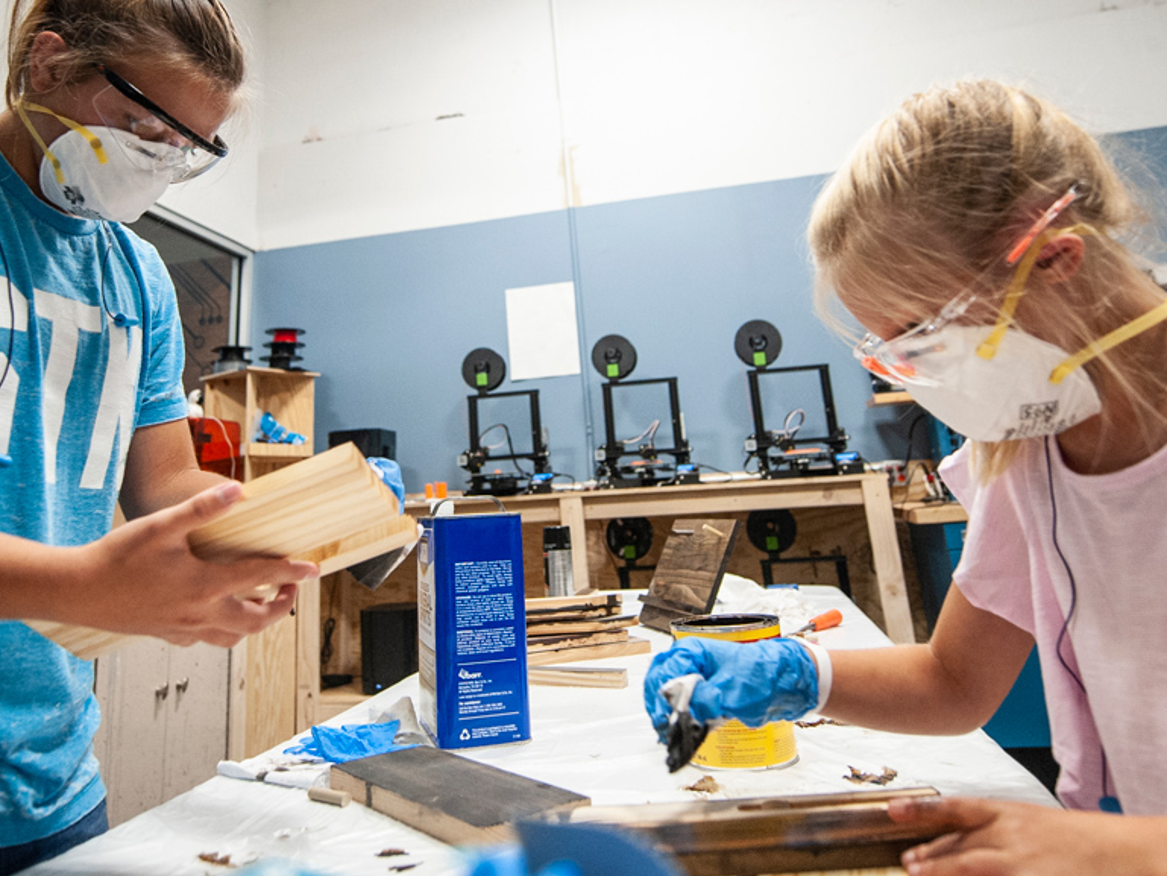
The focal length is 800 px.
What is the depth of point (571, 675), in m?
1.173
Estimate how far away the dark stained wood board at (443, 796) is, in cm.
70.8
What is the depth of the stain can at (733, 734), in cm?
81.1
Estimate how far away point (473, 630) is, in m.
0.961
